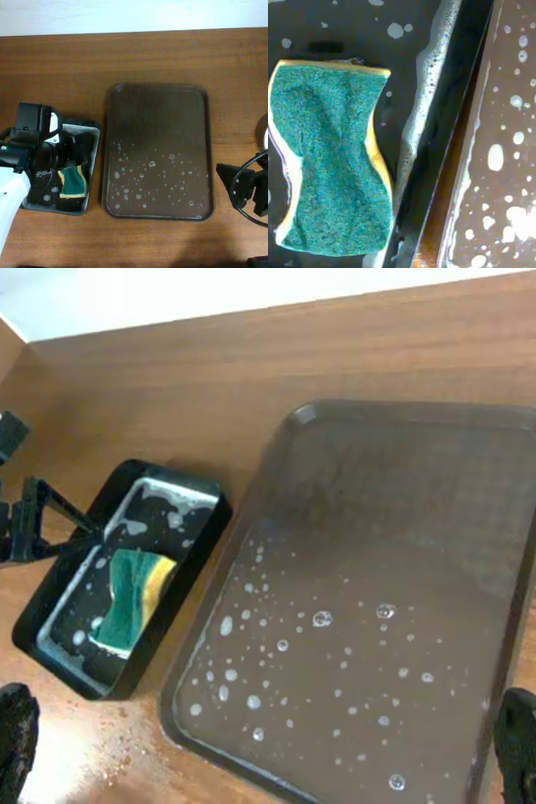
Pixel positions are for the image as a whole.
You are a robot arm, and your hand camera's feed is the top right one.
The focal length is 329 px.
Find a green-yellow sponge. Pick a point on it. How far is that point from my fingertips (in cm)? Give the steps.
Where the fingertips would meet: at (410, 219), depth ≈ 9.5 cm
Green-yellow sponge: at (332, 158), depth ≈ 19.8 cm
Ahead = object depth - fingertip depth = 19.8 - 9.5 = 10.3 cm
Right of the fingertips ≈ -4.8 cm
Down from the fingertips ≈ 0.0 cm
Total distance = sqrt(ahead^2 + right^2 + down^2) = sqrt(10.3^2 + (-4.8)^2 + 0.0^2) = 11.4 cm
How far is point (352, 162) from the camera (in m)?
0.201
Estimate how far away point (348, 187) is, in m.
0.202
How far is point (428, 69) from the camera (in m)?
0.231
